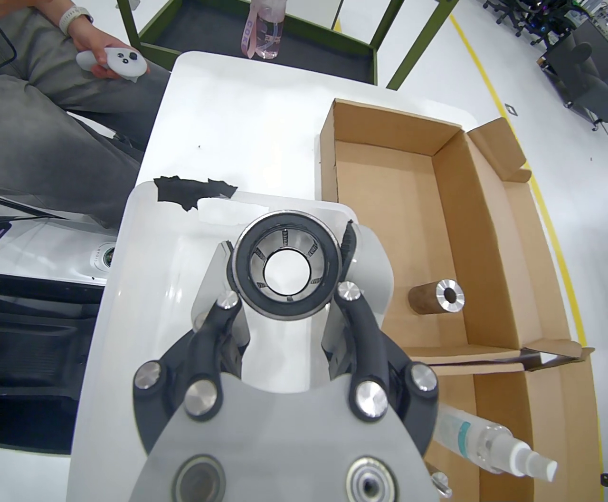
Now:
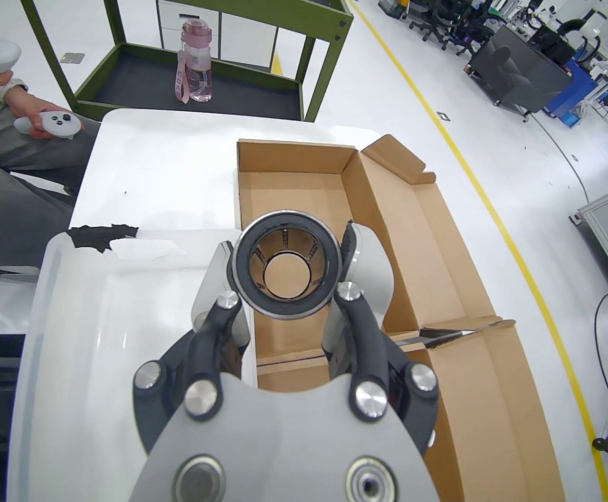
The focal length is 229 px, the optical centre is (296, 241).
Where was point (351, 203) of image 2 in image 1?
[441, 191]
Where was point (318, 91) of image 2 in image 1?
[411, 56]
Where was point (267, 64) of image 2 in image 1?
[329, 26]
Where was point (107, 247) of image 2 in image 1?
[194, 205]
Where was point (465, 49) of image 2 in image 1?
[541, 40]
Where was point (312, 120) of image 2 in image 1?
[396, 88]
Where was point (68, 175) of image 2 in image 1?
[125, 122]
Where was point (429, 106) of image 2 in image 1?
[497, 95]
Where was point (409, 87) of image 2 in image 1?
[477, 71]
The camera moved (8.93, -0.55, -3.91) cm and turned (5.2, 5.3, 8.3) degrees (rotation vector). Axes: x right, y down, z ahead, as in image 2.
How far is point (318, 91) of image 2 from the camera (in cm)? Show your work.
In image 1: (411, 56)
Lens distortion: too large to triangulate
Depth by eye: about 55.3 cm
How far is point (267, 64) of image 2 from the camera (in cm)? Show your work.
In image 1: (329, 26)
Lens distortion: too large to triangulate
Depth by eye: about 161.0 cm
